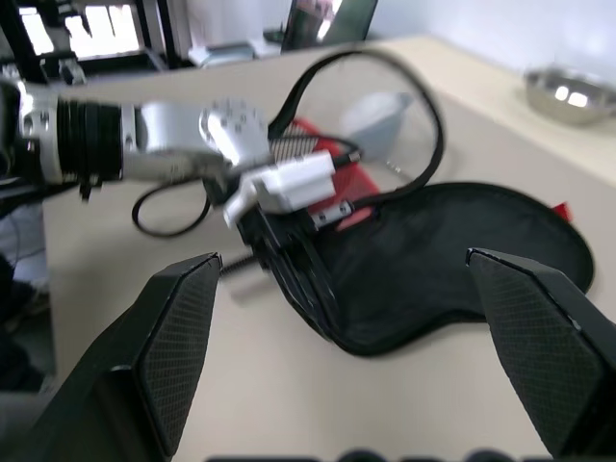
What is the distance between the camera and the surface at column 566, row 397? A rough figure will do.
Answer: 7 cm
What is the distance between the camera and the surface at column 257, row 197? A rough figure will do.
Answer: 27 cm
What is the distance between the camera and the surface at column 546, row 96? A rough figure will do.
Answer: 62 cm
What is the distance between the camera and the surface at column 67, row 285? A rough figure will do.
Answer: 32 cm
